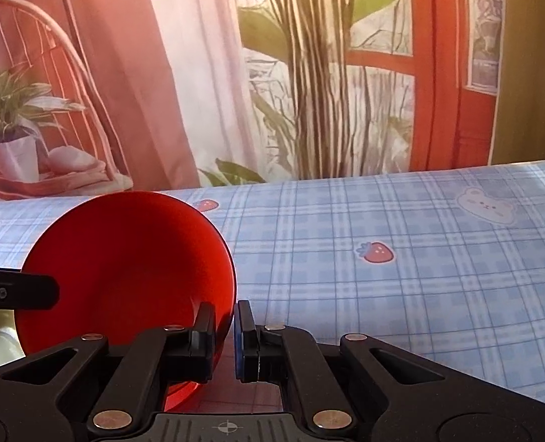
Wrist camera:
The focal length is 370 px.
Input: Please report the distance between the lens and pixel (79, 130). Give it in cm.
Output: Maybe 50.6 cm.
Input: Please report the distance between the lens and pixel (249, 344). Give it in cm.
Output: Maybe 9.9 cm.
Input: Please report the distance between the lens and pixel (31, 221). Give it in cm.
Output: Maybe 42.5 cm.
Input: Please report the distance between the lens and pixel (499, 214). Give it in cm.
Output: Maybe 33.4 cm.
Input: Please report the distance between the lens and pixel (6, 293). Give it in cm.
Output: Maybe 14.4 cm.
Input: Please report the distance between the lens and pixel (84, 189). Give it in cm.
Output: Maybe 57.6 cm.
